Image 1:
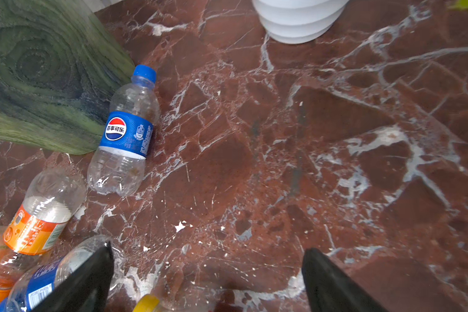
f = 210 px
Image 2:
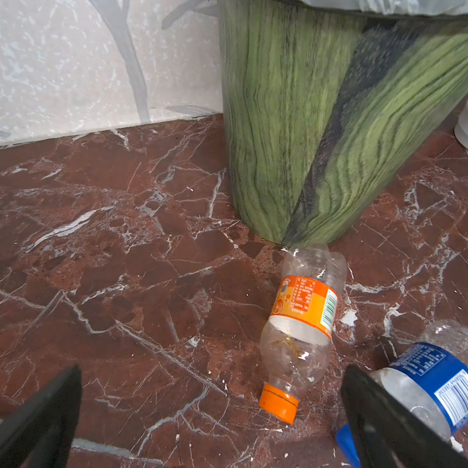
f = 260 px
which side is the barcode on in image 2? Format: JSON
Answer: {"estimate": "right"}
